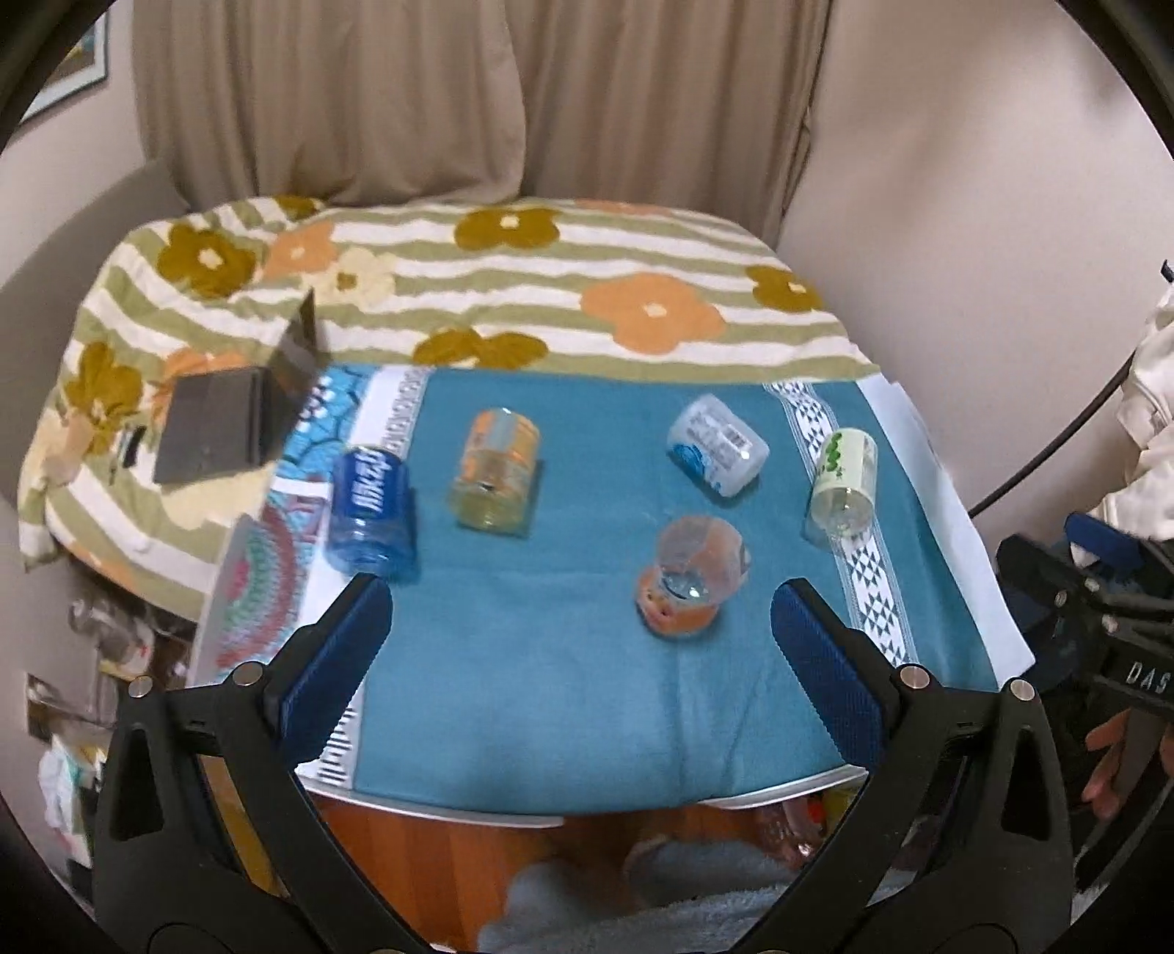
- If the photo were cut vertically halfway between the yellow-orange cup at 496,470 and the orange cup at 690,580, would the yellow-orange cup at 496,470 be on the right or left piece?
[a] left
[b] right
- [a]
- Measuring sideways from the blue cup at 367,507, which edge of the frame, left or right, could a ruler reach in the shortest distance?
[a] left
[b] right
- [a]
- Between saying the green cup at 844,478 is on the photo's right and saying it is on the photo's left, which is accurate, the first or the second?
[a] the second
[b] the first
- [b]
